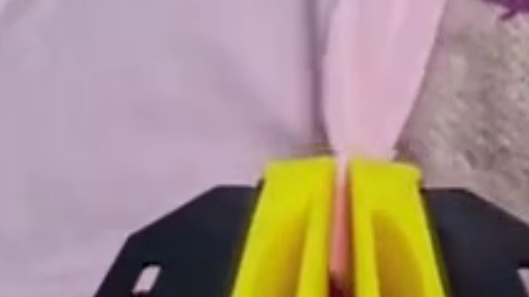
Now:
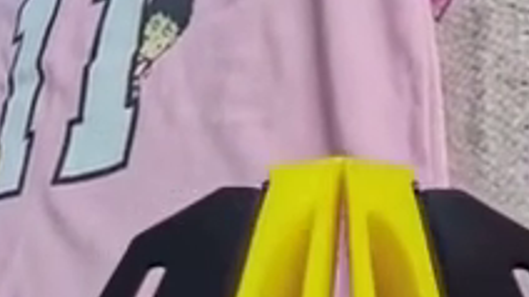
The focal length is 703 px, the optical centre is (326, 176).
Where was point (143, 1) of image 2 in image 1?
out of view
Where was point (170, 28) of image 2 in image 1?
out of view
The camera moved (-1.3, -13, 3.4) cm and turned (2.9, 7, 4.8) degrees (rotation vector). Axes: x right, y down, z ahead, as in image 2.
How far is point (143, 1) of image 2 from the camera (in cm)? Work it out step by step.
Same point in image 1: out of view, so can't triangulate
Depth ≈ 51.1 cm
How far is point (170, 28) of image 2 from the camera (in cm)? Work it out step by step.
Same point in image 1: out of view, so can't triangulate
Depth ≈ 47.6 cm
